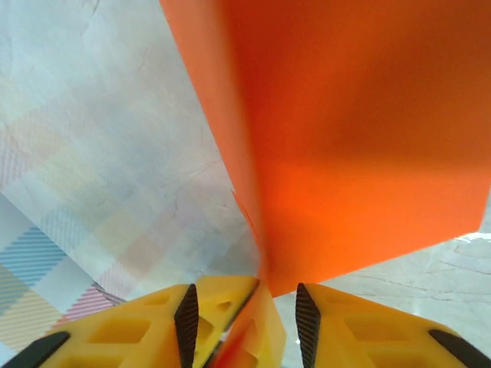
the paper at <360, 153> forward distance from tips along the gripper's axis:
28 millimetres
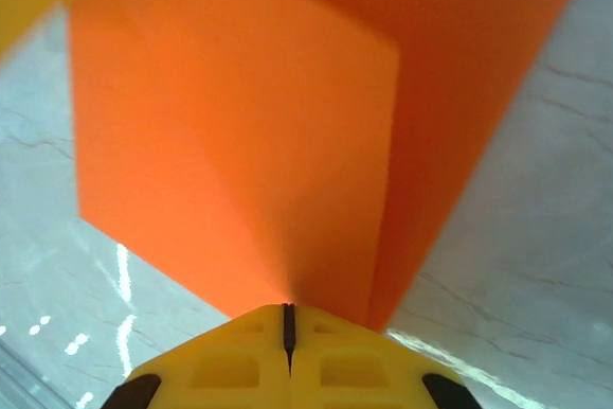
the paper at <248, 150> forward distance from tips along the gripper's axis:
12 millimetres
